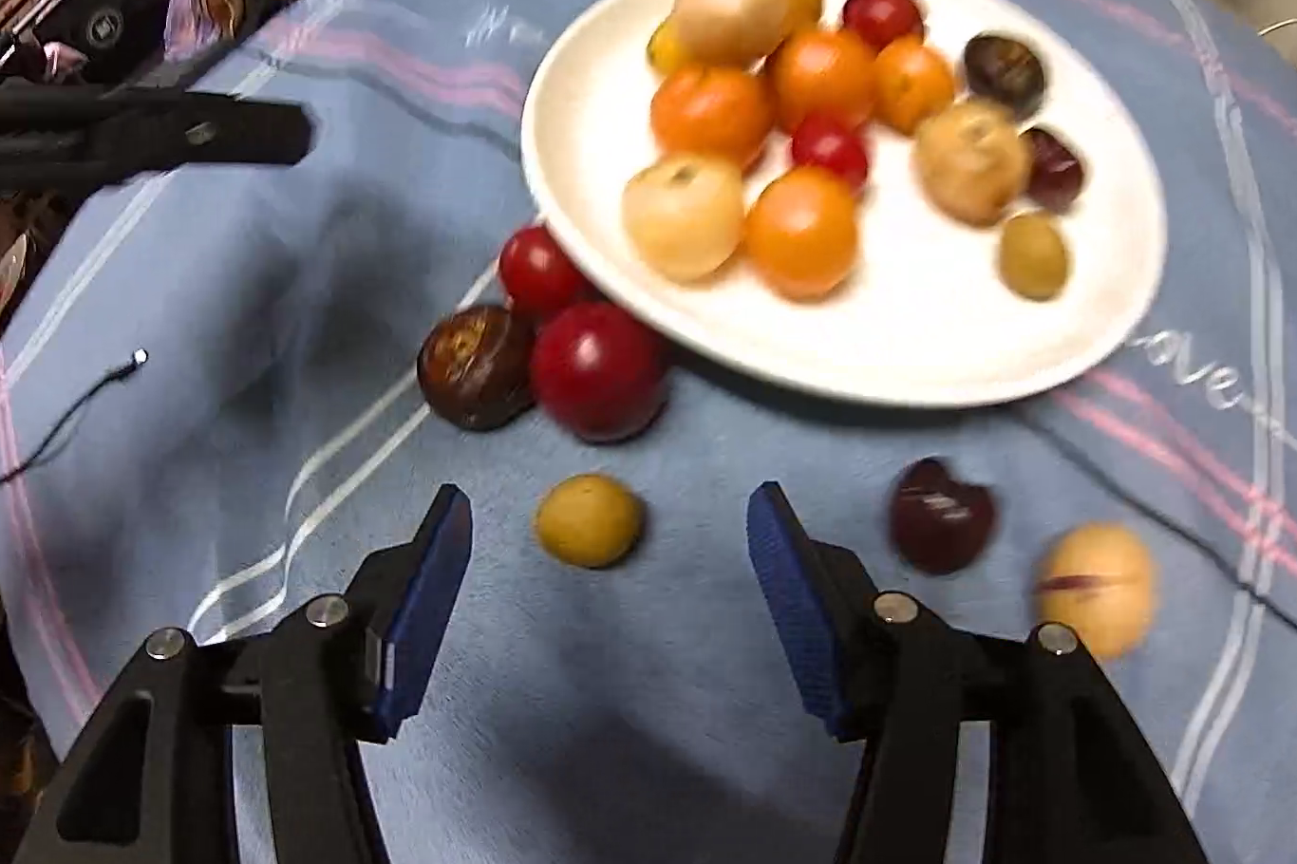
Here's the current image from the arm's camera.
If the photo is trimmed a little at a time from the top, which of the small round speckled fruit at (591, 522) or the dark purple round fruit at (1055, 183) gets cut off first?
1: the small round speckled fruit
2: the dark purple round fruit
2
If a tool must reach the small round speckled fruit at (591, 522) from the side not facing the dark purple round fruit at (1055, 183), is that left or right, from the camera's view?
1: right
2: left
2
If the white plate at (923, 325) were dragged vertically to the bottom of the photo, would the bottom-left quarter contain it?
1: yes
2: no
2
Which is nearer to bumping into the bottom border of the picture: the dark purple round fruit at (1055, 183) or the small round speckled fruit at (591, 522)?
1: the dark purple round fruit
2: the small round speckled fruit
2
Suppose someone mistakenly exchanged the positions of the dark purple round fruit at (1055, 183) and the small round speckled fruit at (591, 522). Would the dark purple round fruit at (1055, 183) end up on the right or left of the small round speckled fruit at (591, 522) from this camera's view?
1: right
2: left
2
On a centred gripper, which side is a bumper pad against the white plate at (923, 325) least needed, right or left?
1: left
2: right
1
